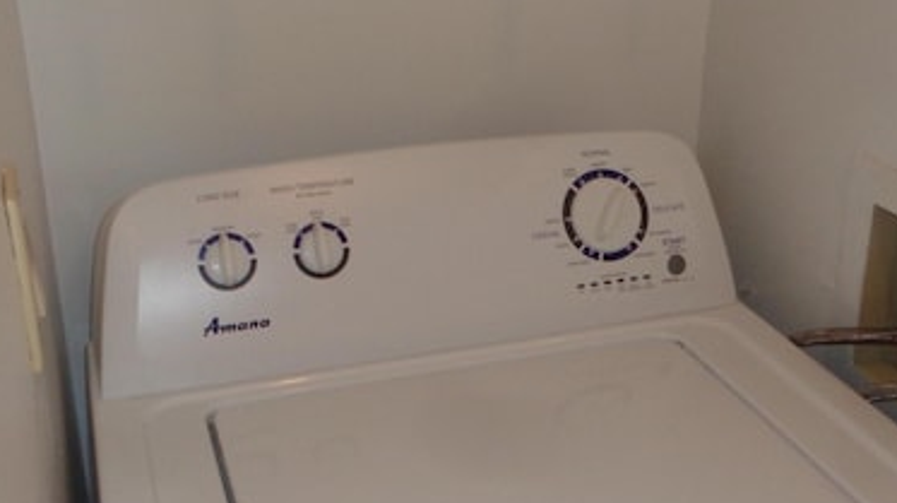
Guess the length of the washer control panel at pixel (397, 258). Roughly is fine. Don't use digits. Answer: two feet
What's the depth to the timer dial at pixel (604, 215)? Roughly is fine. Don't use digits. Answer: five feet
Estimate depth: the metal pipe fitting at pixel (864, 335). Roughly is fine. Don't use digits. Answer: five feet
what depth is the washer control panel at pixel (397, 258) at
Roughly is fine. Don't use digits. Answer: five feet
